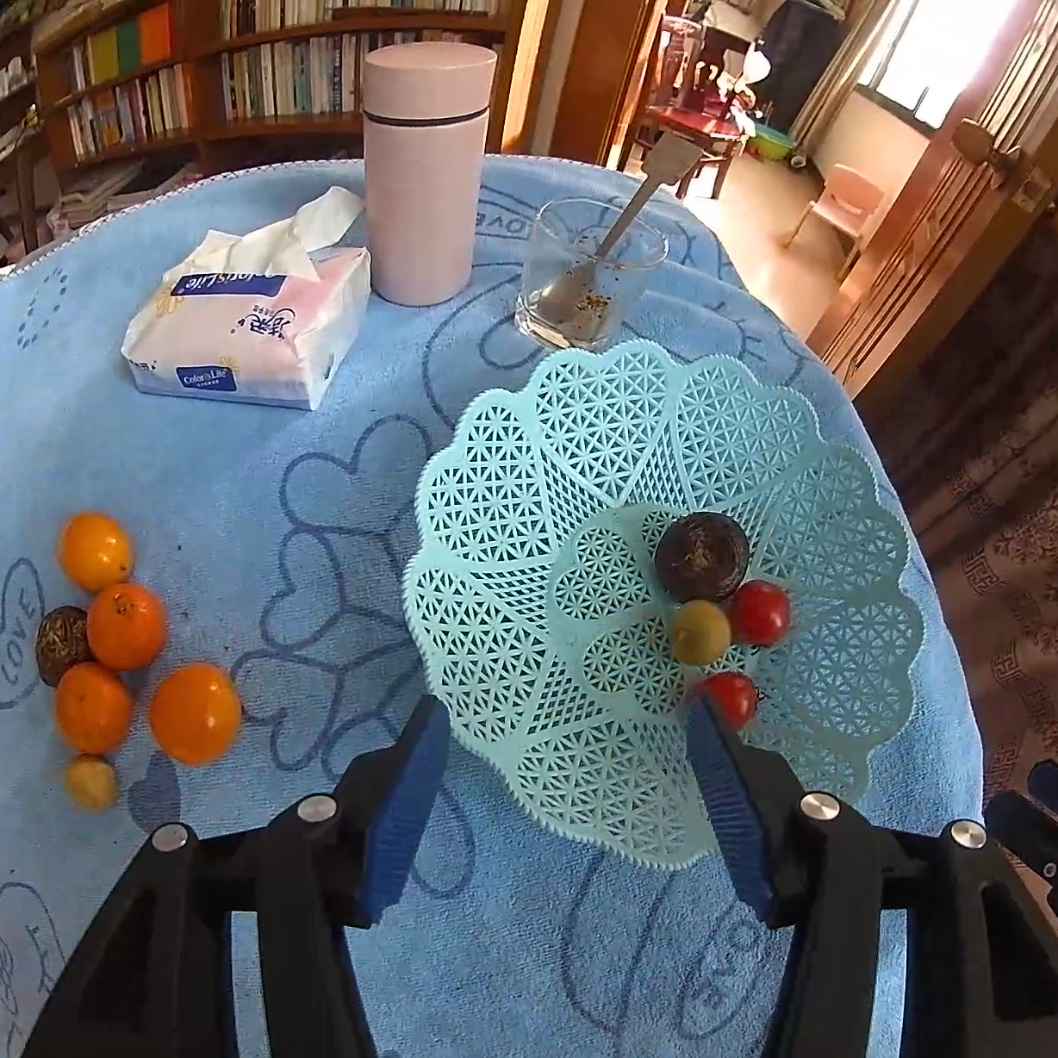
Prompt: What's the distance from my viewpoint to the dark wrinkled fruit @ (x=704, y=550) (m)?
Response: 0.221 meters

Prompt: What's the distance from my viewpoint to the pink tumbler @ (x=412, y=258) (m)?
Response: 0.256 meters

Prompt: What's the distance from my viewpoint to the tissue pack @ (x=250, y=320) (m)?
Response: 0.200 meters

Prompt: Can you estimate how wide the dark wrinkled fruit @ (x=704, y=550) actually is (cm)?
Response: 4.2 centimeters

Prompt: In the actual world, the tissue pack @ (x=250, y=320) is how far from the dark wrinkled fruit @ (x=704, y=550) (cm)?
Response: 23.8 centimeters

